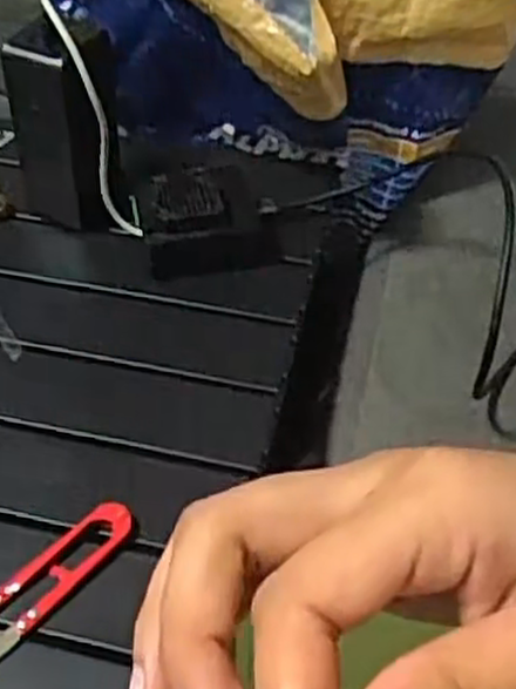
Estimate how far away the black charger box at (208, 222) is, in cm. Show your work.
Endpoints: (148, 250), (274, 228)
Physical size ≈ 8.5 cm
Apparent size = sqrt((274 - 148)^2 + (250 - 228)^2) = 128 px
Focal length ≈ 920 px
Distance from the camera = focal length * physical size / apparent size = 920 * 8.5 / 128 = 61.1 cm
